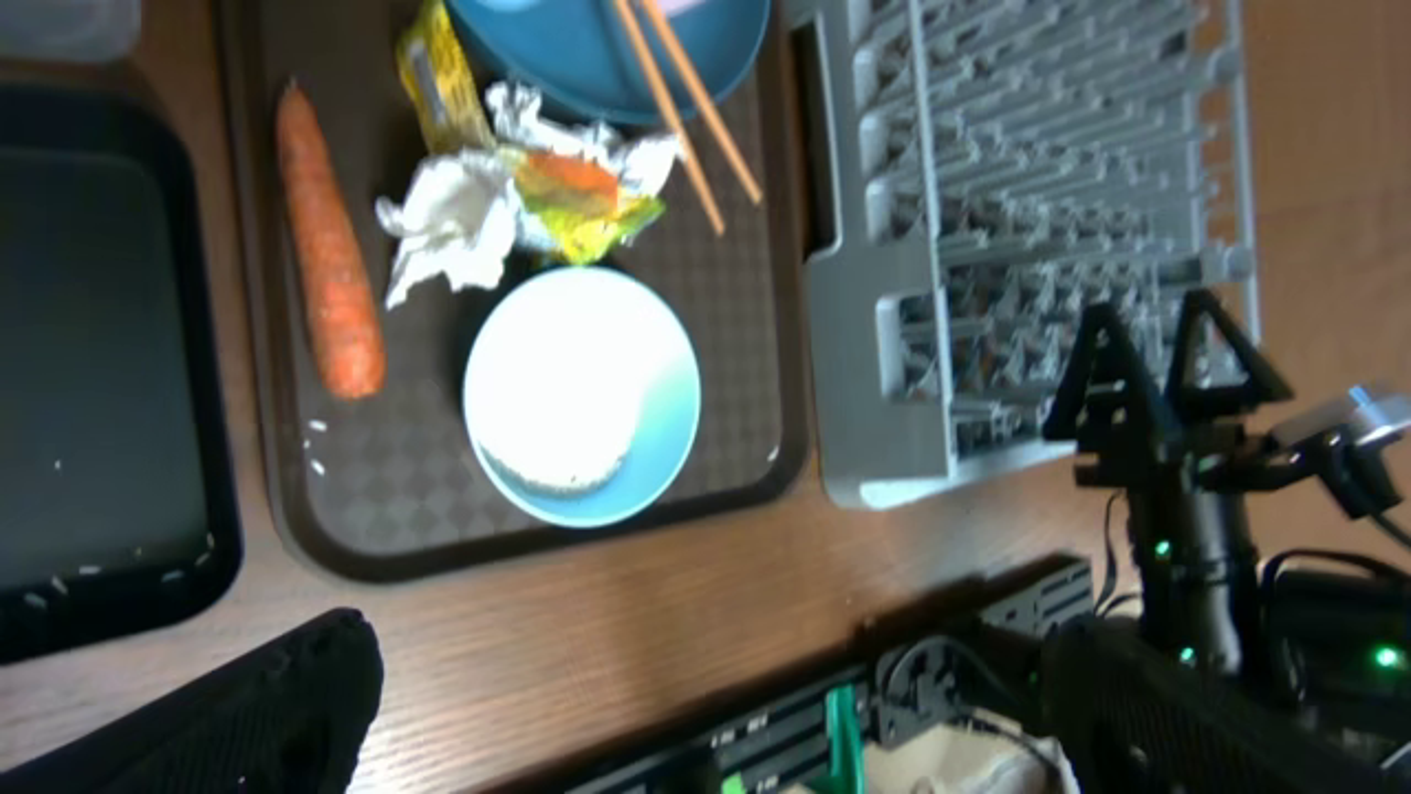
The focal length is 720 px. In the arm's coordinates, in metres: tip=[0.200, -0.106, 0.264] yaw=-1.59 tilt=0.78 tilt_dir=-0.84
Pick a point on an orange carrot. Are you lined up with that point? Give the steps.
Orange carrot: pixel (340, 309)
Where the gripper would land if lowered straight down: (344, 494)
Offset right in the picture ≈ -0.008 m
Offset up in the picture ≈ 0.077 m
Picture right, in the arm's axes = (cos(yaw), sin(yaw)) = (cos(-1.59), sin(-1.59)) = (-0.019, -1.000)
Picture up, in the arm's axes = (-sin(yaw), cos(yaw)) = (1.000, -0.019)
Move = offset right × picture right + offset up × picture up = -0.008 × (-0.019, -1.000) + 0.077 × (1.000, -0.019) = (0.077, 0.007) m
New position = tip + move = (0.200, -0.106) + (0.077, 0.007) = (0.277, -0.099) m
Length of the move = √(0.077² + 0.007²) = 0.077 m
Lined up (within 0.02 m)? 0.077 ≥ 0.02, so no
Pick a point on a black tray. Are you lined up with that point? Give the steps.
Black tray: pixel (120, 519)
Where the gripper would land if lowered straight down: (344, 494)
Offset right in the picture ≈ -0.078 m
Offset up in the picture ≈ -0.006 m
Picture right, in the arm's axes = (cos(yaw), sin(yaw)) = (cos(-1.59), sin(-1.59)) = (-0.019, -1.000)
Picture up, in the arm's axes = (-sin(yaw), cos(yaw)) = (1.000, -0.019)
Move = offset right × picture right + offset up × picture up = -0.078 × (-0.019, -1.000) + (-0.006) × (1.000, -0.019) = (-0.005, 0.078) m
New position = tip + move = (0.200, -0.106) + (-0.005, 0.078) = (0.195, -0.028) m
Length of the move = √((-0.005)² + 0.078²) = 0.078 m
Lined up (within 0.02 m)? 0.078 ≥ 0.02, so no
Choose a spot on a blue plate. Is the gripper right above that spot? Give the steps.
Blue plate: pixel (552, 43)
Where the gripper would land if lowered straight down: (344, 494)
Offset right in the picture ≈ 0.089 m
Offset up in the picture ≈ 0.231 m
Picture right, in the arm's axes = (cos(yaw), sin(yaw)) = (cos(-1.59), sin(-1.59)) = (-0.019, -1.000)
Picture up, in the arm's axes = (-sin(yaw), cos(yaw)) = (1.000, -0.019)
Move = offset right × picture right + offset up × picture up = 0.089 × (-0.019, -1.000) + 0.231 × (1.000, -0.019) = (0.229, -0.093) m
New position = tip + move = (0.200, -0.106) + (0.229, -0.093) = (0.429, -0.199) m
Length of the move = √(0.229² + (-0.093)²) = 0.247 m
Lined up (within 0.02 m)? 0.247 ≥ 0.02, so no
